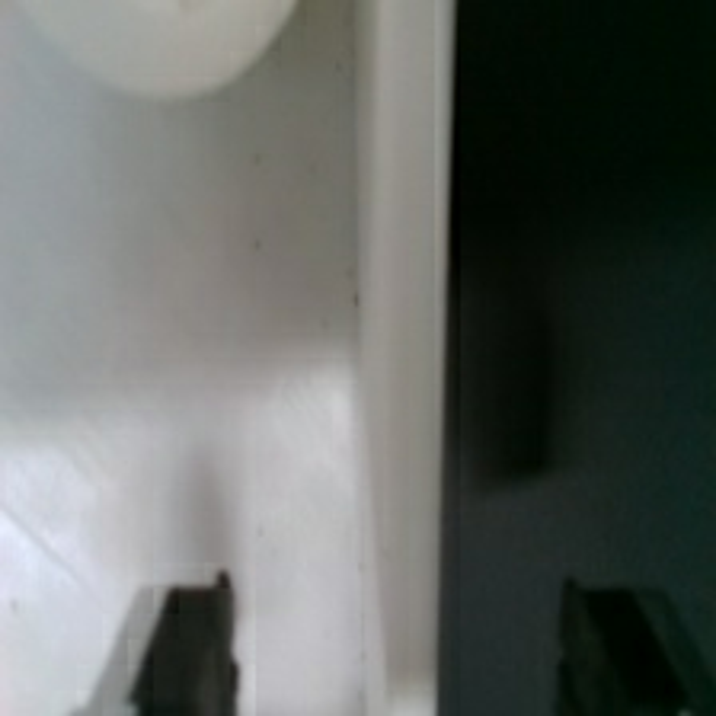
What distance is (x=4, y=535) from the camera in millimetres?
125

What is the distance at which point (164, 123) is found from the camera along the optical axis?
0.110m
